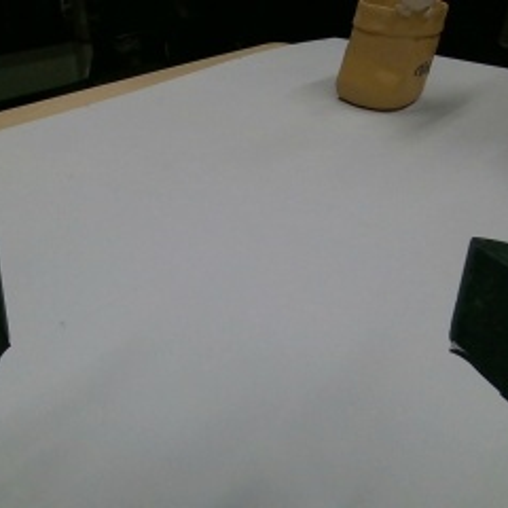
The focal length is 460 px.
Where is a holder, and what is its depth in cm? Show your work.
Location: (390, 53)
Edge pixels: (349, 39), (431, 62)
Size in pixels = √((431 - 349)² + (62 - 39)²) = 85 px
True size ≈ 6.9 cm
Distance from the camera = focal length × true size / size in pixels = 460 × 6.9 / 85 = 37.3 cm
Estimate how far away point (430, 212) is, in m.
0.268
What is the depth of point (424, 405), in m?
0.163
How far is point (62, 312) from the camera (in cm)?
20.3
